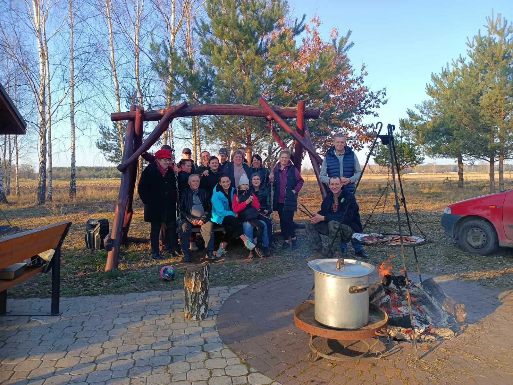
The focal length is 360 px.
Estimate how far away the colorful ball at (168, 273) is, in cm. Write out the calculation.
Edge pixels: (159, 273), (175, 273)
Actual size ≈ 24.3 cm
Size in the image = 175 - 159 = 16 px
Depth = focal length * actual size / size in the image = 360 * 24.3 / 16 = 546.8 cm
